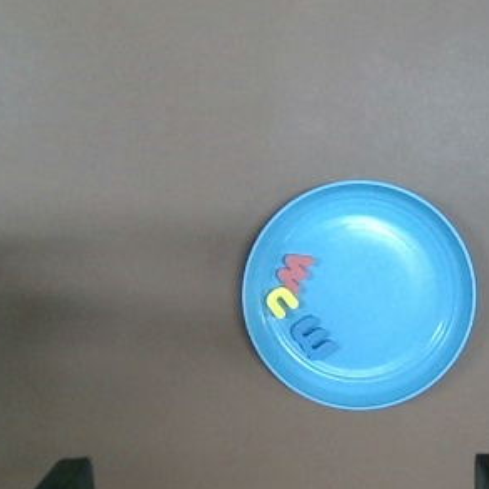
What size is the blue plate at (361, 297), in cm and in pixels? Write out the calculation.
Physical size ≈ 19.7 cm
Opposite edges: (242, 294), (474, 294)
Size in the image = 474 - 242 = 232 px
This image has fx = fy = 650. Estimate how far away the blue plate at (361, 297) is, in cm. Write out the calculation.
Distance = focal length * physical size / size in the image = 650 * 19.7 / 232 = 55.2 cm
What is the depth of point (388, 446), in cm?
58.1
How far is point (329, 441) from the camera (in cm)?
58.1
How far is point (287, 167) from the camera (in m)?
0.56
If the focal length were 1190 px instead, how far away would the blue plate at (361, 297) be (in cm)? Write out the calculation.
Distance = focal length * physical size / size in the image = 1190 * 19.7 / 232 = 101.0 cm
